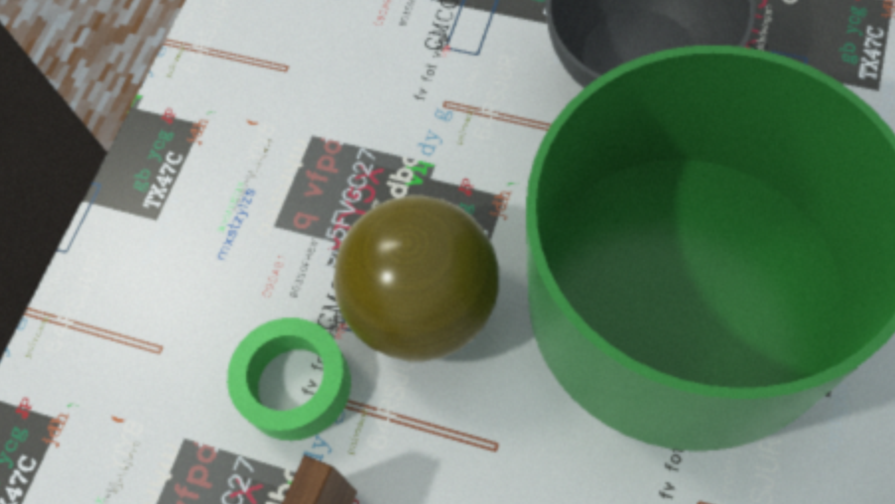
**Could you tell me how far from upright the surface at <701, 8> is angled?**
34°

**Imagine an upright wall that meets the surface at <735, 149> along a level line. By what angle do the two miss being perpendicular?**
89°

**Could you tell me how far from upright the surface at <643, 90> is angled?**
1°

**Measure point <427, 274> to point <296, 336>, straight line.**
0.07 meters

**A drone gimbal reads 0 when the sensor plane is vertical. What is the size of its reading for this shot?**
65°

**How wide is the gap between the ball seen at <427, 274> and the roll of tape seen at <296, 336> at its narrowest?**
0.01 meters

